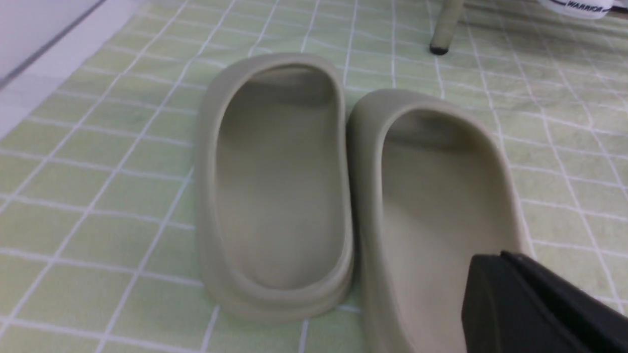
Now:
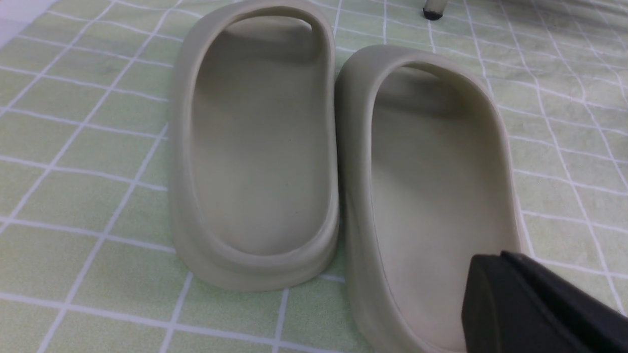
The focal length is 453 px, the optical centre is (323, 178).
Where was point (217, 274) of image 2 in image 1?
[241, 308]
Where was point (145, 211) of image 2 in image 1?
[174, 250]
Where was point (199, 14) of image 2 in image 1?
[221, 64]
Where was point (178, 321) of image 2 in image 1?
[207, 350]
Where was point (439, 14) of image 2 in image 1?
[445, 50]
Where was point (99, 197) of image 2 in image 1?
[133, 237]
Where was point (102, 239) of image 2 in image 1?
[136, 275]
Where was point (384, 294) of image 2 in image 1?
[398, 324]
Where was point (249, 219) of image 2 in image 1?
[269, 255]
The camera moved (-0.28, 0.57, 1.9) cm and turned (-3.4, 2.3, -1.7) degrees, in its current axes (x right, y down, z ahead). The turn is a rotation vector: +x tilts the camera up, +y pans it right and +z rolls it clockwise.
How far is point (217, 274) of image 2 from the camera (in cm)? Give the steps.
In image 1: (241, 308)
Lens distortion: small
With the camera's turn undone = (241, 308) rotated by (3.4, -2.3, 1.7) degrees = (220, 278)
Disparity in y = 278 − 274 = 4 px, too small to triangulate
Depth by eye ≈ 21.8 cm
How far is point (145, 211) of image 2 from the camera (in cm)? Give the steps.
In image 1: (174, 250)
Lens distortion: small
With the camera's turn undone = (174, 250) rotated by (3.4, -2.3, 1.7) degrees = (153, 219)
Disparity in x = 153 − 145 = 8 px, too small to triangulate
Depth by eye ≈ 24.7 cm
